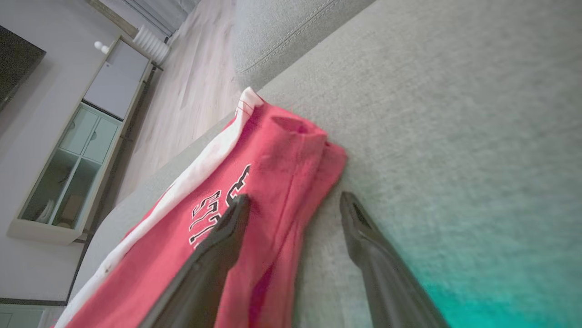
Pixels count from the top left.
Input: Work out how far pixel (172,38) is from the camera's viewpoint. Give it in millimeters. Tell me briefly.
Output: From the viewpoint of this photo, pixel (172,38) is 3012 mm away.
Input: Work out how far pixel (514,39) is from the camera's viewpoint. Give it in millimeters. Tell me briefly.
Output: From the viewpoint of this photo, pixel (514,39) is 85 mm away.
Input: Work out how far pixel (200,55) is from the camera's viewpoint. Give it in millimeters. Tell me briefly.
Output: From the viewpoint of this photo, pixel (200,55) is 1785 mm away.
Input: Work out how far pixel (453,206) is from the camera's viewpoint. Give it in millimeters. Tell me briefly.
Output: From the viewpoint of this photo, pixel (453,206) is 77 mm away.
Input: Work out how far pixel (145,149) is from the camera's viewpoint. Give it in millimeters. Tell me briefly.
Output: From the viewpoint of this photo, pixel (145,149) is 1753 mm away.
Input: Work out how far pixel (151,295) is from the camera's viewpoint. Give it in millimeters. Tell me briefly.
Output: From the viewpoint of this photo, pixel (151,295) is 145 mm away.
